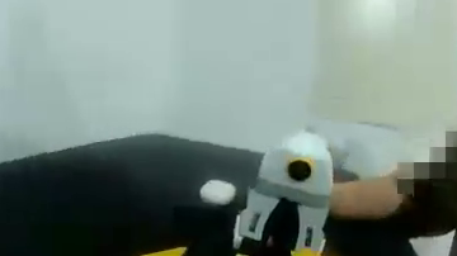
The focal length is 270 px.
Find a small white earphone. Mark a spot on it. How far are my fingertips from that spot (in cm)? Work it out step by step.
Where the fingertips would meet: at (233, 233), depth ~ 12.4 cm
Small white earphone: at (217, 192), depth ~ 38.9 cm
Ahead = object depth - fingertip depth = 38.9 - 12.4 = 26.5 cm
Right of the fingertips ~ -2.9 cm
Down from the fingertips ~ 4.1 cm
Distance = sqrt(ahead**2 + right**2 + down**2) = sqrt(26.5**2 + (-2.9)**2 + 4.1**2) = 27.0 cm
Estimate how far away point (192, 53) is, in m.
0.869
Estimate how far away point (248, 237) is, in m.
0.233
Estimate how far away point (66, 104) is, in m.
0.525
